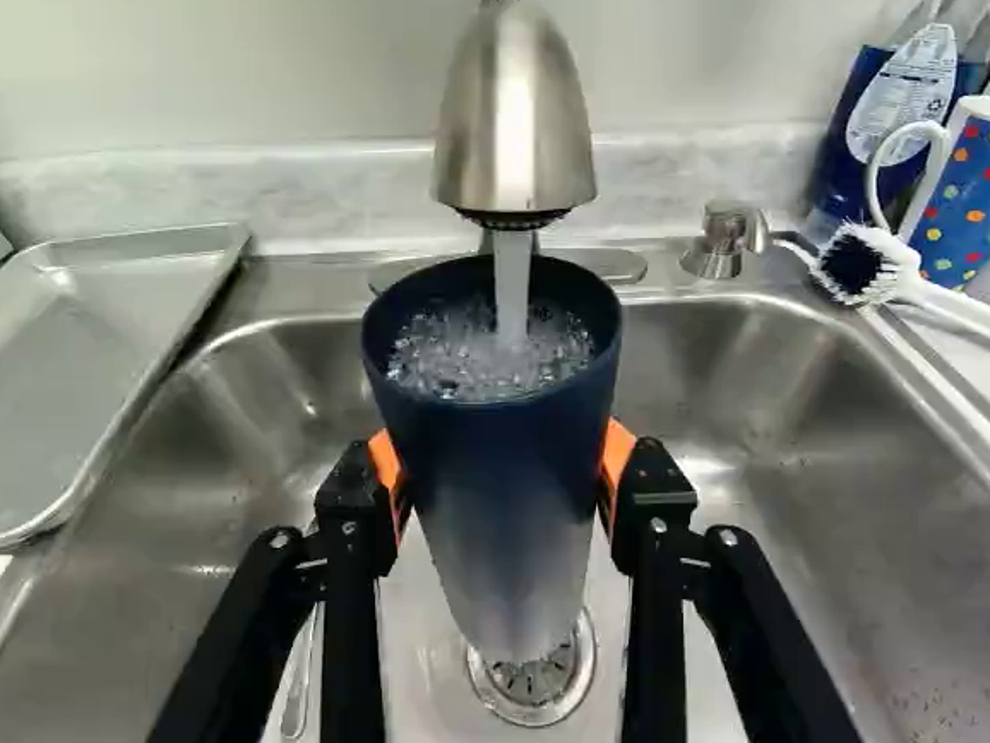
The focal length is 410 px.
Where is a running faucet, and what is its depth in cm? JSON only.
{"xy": [518, 112], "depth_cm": 11.5}
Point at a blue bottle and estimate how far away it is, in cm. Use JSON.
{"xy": [905, 101], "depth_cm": 32.3}
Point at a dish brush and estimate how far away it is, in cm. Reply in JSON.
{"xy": [862, 269], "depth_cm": 32.2}
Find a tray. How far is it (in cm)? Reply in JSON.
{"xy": [83, 367], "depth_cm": 30.1}
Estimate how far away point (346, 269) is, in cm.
40.2
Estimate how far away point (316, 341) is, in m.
0.361
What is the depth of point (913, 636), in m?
0.273
